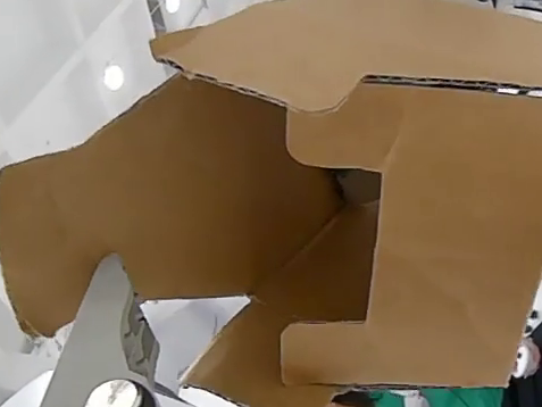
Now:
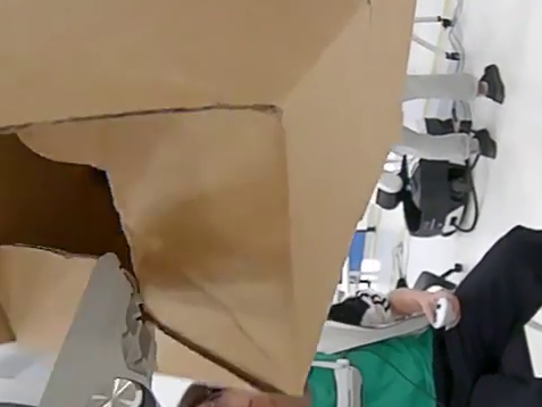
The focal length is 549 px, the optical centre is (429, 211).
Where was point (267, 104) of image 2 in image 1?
moved
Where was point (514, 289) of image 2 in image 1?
out of view
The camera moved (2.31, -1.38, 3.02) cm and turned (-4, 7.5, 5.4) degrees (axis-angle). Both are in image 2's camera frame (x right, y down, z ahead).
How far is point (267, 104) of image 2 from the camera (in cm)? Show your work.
Match in image 1: it moved, so can't triangulate
Depth ≈ 10.1 cm
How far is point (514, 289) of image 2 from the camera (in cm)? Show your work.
Match in image 1: out of view, so can't triangulate
Depth ≈ 124.4 cm
